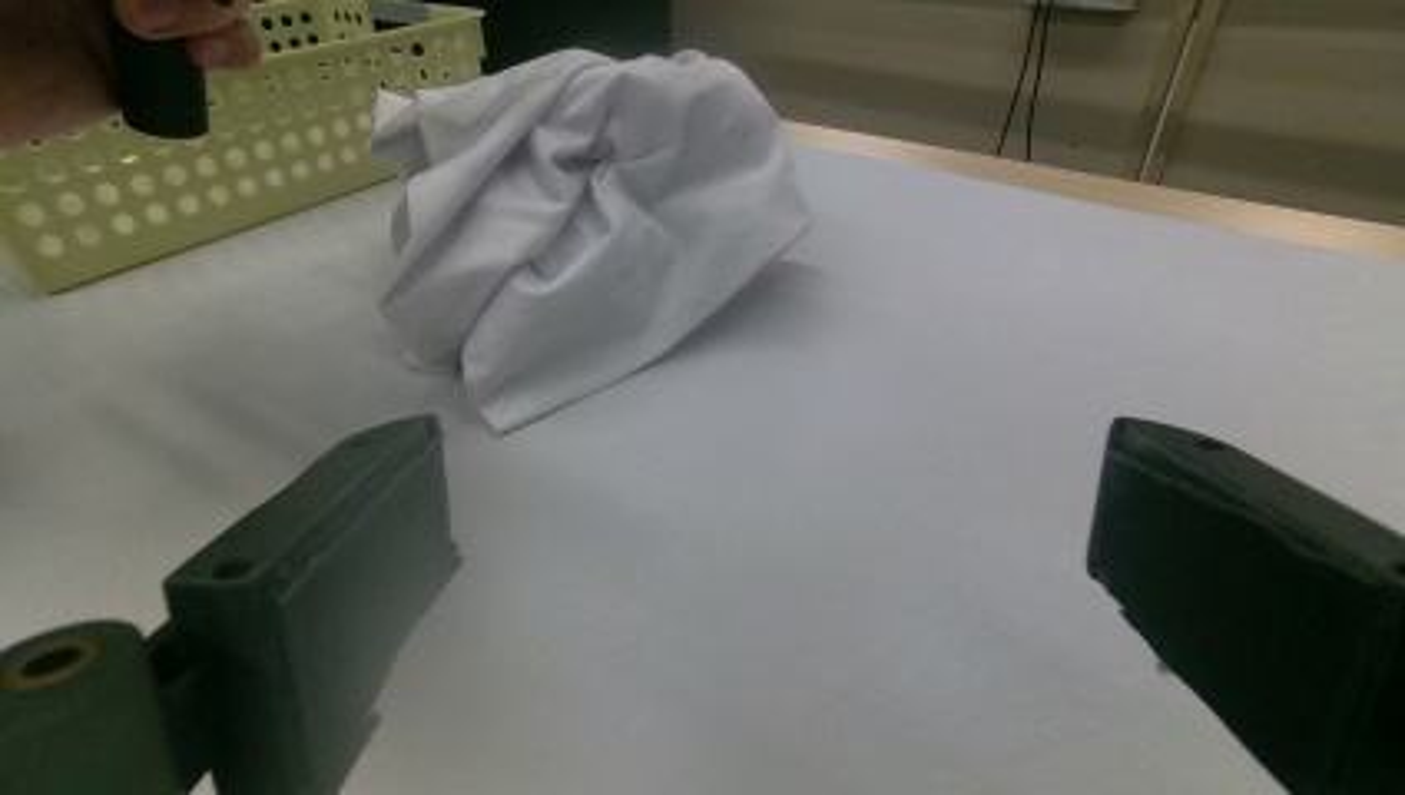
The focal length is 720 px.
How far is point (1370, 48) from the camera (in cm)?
110.1
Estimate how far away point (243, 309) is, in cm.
32.1
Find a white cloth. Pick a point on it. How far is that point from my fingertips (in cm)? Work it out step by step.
Where the fingertips would meet: pixel (758, 439), depth ≈ 11.2 cm
White cloth: pixel (601, 203), depth ≈ 25.6 cm
Forward = object depth - fingertip depth = 25.6 - 11.2 = 14.4 cm
Right of the fingertips ≈ -4.4 cm
Down from the fingertips ≈ -7.5 cm
Distance = sqrt(forward^2 + right^2 + down^2) = sqrt(14.4^2 + (-4.4)^2 + (-7.5)^2) = 16.8 cm
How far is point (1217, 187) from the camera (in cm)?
128.3
